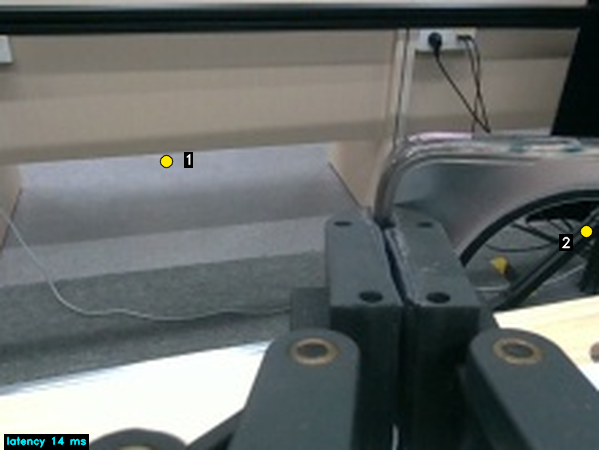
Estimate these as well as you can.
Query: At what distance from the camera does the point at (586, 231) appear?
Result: It's roughly 4.8 feet from the lens.
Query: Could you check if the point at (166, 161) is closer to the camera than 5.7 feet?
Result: No.
